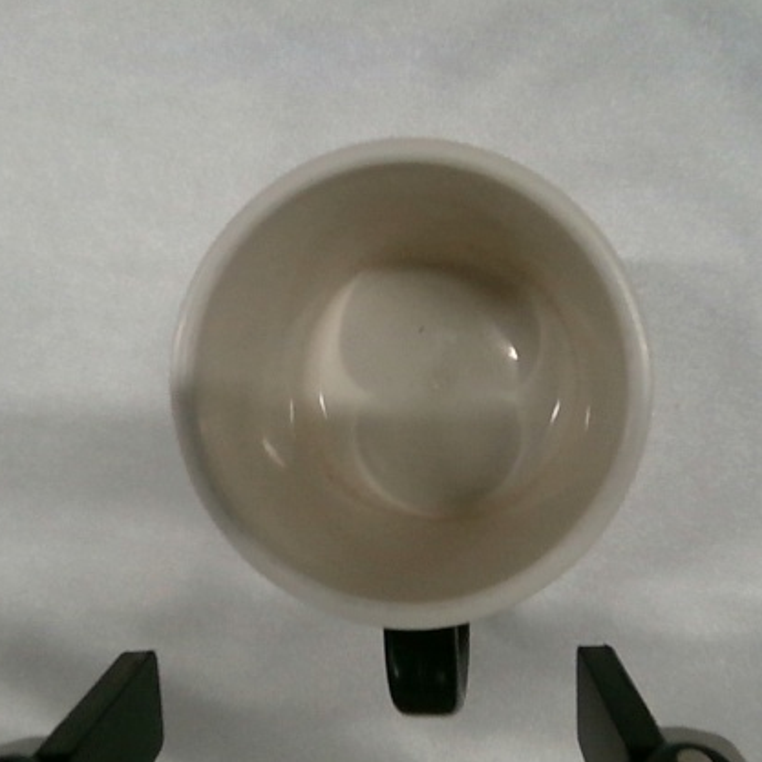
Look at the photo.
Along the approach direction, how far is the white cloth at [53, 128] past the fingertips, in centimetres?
8.8 centimetres ahead.

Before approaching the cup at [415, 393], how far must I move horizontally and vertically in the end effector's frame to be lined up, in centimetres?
It's 1.1 centimetres to the right and 5.5 centimetres up.

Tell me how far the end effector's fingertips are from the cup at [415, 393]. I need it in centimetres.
About 8.5 centimetres.

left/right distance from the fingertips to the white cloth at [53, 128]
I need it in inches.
It's 4.3 inches to the left.

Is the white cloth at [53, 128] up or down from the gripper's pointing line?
The gripper should go up.

